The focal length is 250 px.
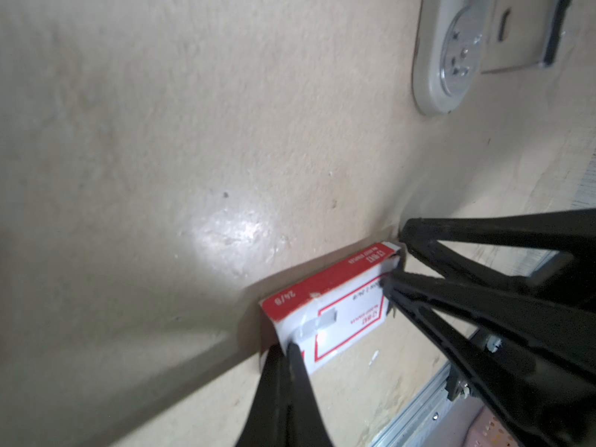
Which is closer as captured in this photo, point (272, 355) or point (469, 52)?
point (272, 355)

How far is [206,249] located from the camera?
7.4 centimetres

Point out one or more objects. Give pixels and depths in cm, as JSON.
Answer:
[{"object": "staple box", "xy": [335, 309], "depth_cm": 10.4}]

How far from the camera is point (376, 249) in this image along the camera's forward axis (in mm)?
122

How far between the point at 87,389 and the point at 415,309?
0.384 ft

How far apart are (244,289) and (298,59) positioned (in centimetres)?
7.1

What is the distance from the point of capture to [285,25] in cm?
6.6

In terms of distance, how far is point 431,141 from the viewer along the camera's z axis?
0.420 feet

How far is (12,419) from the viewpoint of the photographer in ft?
0.189

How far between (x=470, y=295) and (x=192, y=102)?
108 mm

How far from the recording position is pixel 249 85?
66 mm

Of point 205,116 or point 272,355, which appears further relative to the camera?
point 272,355

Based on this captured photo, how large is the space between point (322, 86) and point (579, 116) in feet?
1.207

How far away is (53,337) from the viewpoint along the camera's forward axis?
57 millimetres

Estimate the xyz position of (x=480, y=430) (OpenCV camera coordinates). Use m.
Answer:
(0.378, 0.401, 0.556)

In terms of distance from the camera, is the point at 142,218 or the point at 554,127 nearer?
the point at 142,218

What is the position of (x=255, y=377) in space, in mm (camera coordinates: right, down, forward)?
(-18, 60, 105)

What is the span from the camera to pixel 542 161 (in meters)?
0.258
